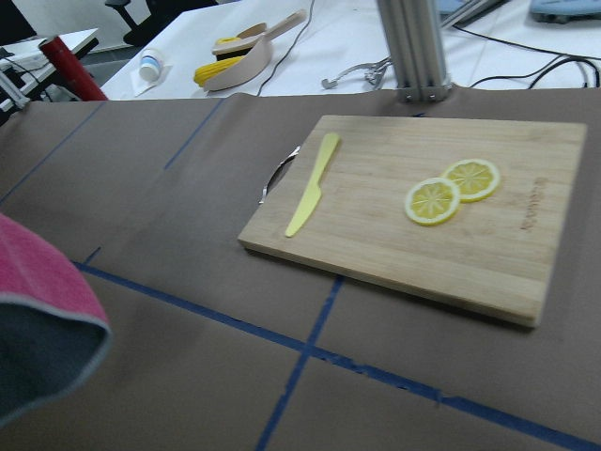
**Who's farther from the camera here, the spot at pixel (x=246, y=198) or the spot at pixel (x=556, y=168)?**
the spot at pixel (x=246, y=198)

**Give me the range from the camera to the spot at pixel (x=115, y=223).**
68.9 centimetres

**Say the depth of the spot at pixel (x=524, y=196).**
42.4 centimetres

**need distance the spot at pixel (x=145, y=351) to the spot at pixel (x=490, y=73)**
69.1 centimetres

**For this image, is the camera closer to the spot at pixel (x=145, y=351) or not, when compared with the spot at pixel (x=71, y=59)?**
yes

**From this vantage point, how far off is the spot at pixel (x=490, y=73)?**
74.4 centimetres

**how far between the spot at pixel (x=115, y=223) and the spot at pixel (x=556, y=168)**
60.8 centimetres

